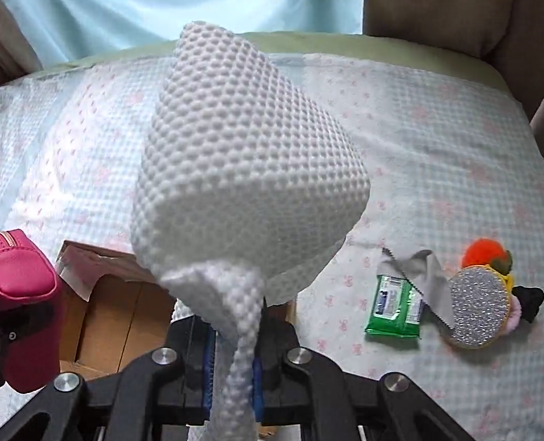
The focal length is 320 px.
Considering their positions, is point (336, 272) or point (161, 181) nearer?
point (161, 181)

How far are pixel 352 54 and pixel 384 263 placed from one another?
479mm

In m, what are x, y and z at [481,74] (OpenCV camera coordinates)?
(0.532, -0.348, 0.595)

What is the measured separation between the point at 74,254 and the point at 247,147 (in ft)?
1.30

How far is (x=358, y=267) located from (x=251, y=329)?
36.0 centimetres

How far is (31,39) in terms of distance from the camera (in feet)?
2.48

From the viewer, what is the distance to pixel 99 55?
2.463 ft

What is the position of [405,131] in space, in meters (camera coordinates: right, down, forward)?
(0.243, -0.155, 0.518)

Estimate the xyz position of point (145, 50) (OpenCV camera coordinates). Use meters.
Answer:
(-0.328, -0.461, 0.718)

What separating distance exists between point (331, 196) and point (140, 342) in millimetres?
394

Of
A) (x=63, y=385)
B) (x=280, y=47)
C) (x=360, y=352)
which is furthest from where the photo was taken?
(x=280, y=47)

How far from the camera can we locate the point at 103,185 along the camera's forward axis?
0.53 metres

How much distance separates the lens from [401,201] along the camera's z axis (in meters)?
0.46

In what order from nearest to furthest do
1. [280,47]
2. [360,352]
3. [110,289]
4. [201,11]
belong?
1. [360,352]
2. [110,289]
3. [280,47]
4. [201,11]

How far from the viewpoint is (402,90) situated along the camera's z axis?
1.854ft

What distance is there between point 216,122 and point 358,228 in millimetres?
394

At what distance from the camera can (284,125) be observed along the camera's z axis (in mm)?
93

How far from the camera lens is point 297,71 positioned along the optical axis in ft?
2.00

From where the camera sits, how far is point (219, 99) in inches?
3.33

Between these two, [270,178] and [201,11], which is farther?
[201,11]

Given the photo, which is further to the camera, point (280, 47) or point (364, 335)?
point (280, 47)

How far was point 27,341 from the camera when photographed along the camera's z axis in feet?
0.46

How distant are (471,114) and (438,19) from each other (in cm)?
25.3
